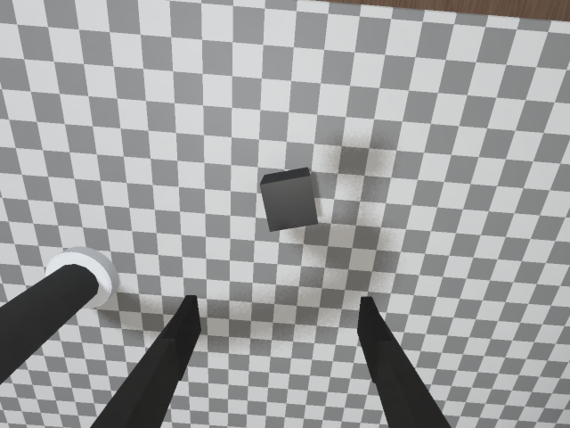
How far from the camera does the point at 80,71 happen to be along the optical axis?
31.4 cm

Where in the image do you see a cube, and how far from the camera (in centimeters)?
(289, 199), 30.0 centimeters

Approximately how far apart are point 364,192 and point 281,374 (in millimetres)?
325

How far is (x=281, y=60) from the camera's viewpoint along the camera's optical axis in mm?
306

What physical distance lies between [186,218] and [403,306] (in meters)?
0.333

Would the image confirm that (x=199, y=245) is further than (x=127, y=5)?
Yes

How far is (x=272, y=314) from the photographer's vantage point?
1.364ft

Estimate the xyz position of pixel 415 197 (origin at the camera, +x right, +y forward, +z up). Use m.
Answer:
(0.166, 0.353, 0.021)

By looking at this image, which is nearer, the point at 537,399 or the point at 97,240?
the point at 97,240

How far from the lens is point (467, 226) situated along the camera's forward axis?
1.198 feet

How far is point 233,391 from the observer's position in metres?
0.468

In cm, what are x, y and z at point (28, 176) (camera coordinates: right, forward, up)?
(-32.6, 35.4, 4.7)

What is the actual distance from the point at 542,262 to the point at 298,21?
44.0 centimetres

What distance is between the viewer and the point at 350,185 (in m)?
0.350

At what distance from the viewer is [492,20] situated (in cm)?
29.0

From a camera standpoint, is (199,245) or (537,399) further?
(537,399)

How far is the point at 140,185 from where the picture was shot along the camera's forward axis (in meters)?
0.355

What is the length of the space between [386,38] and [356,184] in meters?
0.160
